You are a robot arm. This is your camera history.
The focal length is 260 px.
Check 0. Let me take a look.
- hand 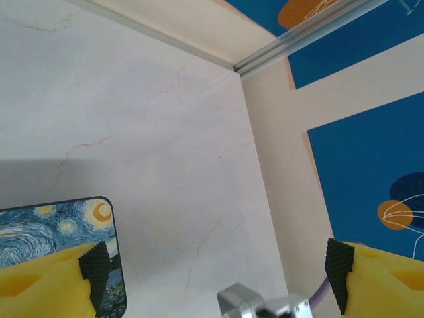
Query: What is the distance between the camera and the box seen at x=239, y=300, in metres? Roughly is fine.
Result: 0.20 meters.
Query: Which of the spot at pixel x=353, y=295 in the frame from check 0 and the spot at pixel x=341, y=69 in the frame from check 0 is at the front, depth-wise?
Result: The spot at pixel x=353, y=295 in the frame from check 0.
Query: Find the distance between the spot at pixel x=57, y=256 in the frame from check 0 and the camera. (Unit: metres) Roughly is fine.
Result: 0.08 meters.
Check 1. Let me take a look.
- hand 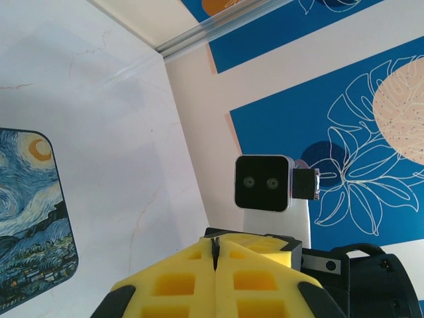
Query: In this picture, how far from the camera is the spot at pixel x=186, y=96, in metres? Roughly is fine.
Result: 0.76 meters.
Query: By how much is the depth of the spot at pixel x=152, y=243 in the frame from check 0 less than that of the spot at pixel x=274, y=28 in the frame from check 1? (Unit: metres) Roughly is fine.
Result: 0.28 meters.
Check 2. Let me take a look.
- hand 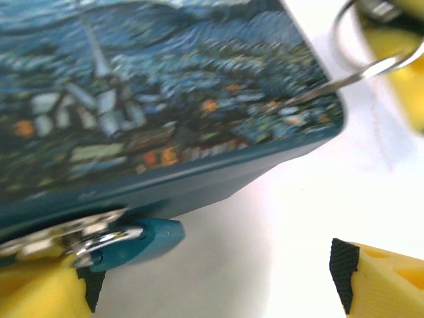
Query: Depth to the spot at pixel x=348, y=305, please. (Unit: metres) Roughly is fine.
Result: 0.08 meters.
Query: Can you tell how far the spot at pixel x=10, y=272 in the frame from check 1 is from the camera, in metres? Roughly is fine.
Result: 0.18 meters.
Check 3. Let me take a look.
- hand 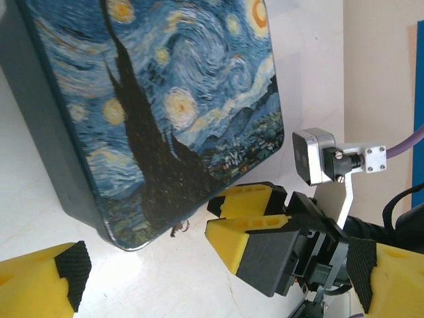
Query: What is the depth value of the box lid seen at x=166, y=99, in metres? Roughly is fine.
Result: 0.13 meters.
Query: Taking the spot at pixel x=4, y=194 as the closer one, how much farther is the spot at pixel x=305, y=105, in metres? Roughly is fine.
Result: 0.29 meters.
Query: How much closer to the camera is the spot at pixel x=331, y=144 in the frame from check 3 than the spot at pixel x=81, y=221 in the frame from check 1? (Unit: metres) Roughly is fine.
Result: 0.12 meters.
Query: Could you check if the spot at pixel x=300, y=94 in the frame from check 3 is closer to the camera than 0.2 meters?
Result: No.
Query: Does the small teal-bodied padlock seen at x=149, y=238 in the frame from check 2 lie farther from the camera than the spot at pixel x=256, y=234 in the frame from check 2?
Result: No.
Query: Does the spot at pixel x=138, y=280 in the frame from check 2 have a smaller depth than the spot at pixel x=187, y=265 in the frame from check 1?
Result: No.
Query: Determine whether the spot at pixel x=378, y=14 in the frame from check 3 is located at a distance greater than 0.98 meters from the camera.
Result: No.
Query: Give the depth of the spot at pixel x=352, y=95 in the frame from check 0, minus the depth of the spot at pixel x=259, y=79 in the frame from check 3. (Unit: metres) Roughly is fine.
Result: 0.40 meters.
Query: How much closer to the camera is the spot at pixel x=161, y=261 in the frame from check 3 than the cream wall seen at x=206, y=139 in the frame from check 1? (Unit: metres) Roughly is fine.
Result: 0.50 meters.
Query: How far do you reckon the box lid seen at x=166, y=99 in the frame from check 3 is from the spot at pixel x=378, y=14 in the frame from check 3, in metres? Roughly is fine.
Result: 0.65 meters.
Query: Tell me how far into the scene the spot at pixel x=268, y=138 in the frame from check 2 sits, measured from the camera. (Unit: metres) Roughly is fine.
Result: 0.06 meters.
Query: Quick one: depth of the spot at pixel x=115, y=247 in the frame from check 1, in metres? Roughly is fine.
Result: 0.36 meters.
